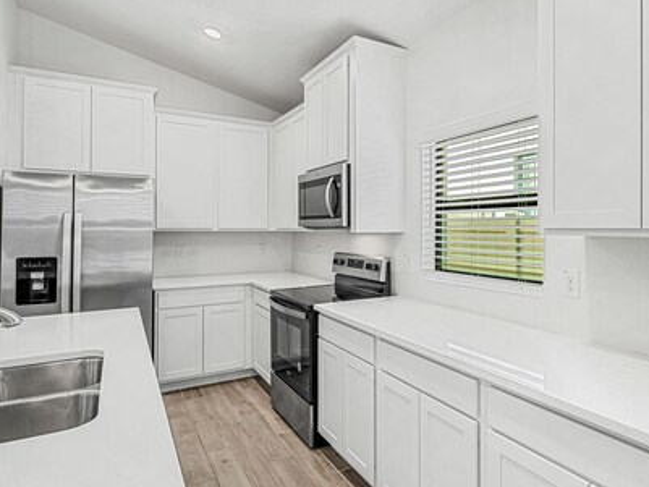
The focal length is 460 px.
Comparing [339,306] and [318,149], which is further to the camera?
[318,149]

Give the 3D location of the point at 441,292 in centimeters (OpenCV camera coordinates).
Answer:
(71, 29, 270)

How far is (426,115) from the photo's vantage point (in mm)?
2786

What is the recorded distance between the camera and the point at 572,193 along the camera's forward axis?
1.54 meters

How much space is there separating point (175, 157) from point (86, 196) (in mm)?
933

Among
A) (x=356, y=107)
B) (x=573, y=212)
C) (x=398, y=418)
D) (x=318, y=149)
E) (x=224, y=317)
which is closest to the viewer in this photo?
(x=573, y=212)

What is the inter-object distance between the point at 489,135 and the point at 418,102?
0.67 meters

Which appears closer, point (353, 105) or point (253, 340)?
point (353, 105)

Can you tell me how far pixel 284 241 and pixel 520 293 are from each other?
10.6 feet

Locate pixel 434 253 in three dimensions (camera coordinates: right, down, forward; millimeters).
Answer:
(696, 60, 2787)

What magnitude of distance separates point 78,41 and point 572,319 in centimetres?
447

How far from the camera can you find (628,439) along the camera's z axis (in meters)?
1.07

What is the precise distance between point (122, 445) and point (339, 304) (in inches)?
70.1

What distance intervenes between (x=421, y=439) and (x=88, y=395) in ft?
4.06

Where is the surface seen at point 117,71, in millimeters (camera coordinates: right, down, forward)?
(-1868, -1571, 4318)

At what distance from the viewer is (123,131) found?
12.7 ft

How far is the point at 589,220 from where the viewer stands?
1.48m

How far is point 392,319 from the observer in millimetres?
2310

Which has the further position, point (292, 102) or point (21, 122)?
point (292, 102)

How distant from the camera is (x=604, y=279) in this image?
5.73 ft

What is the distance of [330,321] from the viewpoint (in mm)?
2638

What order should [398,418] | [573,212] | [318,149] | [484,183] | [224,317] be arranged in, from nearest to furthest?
[573,212]
[398,418]
[484,183]
[318,149]
[224,317]

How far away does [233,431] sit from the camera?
315cm
